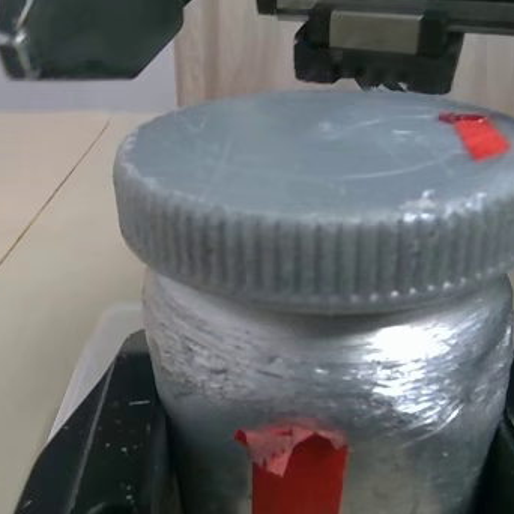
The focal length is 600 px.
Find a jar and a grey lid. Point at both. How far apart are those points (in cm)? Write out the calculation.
Jar: at (368, 356), depth ≈ 5.6 cm
Grey lid: at (292, 200), depth ≈ 5.3 cm
Offset across the image ≈ 1.6 cm
Depth offset = 5.6 − 5.3 = 0.3 cm
Total distance = √(offset across the image² + depth offset²) = √(1.6² + 0.3²) = 1.6 cm
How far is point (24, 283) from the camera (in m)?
0.331
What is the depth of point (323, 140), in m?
0.064
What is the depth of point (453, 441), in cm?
6.2
